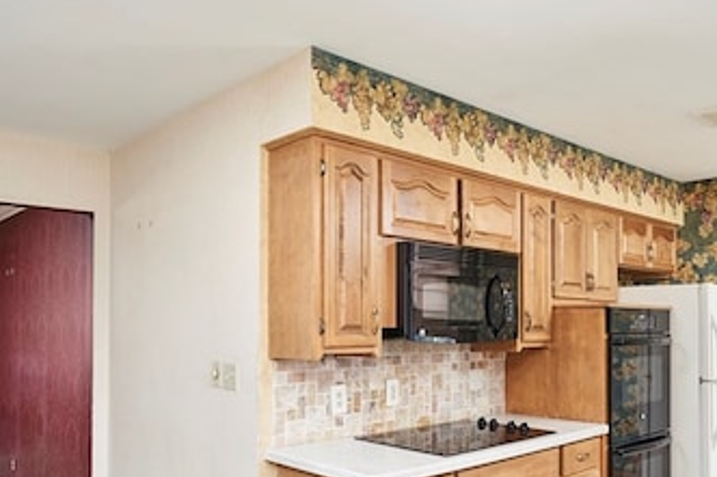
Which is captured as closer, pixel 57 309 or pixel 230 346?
pixel 230 346

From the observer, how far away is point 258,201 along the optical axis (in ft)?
9.49

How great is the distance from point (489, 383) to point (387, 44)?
203 cm

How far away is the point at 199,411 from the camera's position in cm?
311

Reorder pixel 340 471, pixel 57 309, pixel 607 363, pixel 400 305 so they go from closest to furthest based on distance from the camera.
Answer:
pixel 340 471, pixel 400 305, pixel 607 363, pixel 57 309

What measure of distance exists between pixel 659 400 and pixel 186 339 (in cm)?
263

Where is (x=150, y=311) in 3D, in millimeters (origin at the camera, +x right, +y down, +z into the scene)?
(-1087, 398, 3623)

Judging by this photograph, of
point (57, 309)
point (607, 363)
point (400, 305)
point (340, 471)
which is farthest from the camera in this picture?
point (57, 309)

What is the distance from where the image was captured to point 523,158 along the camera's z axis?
3.57m

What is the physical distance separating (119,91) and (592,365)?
265 cm

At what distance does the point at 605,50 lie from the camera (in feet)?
8.65

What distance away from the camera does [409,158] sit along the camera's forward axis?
3.01 meters

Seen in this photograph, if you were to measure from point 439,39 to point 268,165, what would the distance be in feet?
2.87

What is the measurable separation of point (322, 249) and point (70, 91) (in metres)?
1.42

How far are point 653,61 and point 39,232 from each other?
170 inches

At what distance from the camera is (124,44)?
2.68 meters

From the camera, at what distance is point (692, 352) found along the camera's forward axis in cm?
375

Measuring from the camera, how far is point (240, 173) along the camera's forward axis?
3016 mm

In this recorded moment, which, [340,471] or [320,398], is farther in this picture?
[320,398]

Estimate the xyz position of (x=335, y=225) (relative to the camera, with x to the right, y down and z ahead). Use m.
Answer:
(-0.08, -0.04, 2.71)

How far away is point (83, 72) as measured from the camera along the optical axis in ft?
9.72

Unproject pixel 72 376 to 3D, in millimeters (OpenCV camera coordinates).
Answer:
(-1804, 891, 4360)
